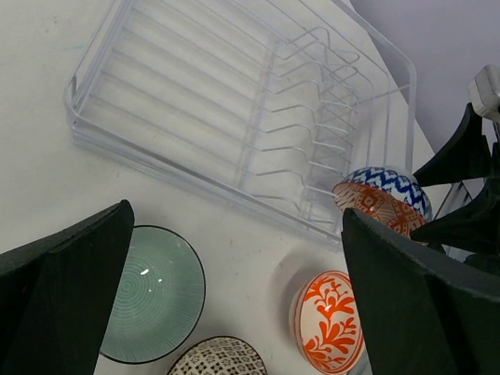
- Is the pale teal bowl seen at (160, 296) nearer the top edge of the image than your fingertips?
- no
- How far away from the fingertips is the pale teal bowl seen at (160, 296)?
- 244mm
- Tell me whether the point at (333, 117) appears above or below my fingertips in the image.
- above
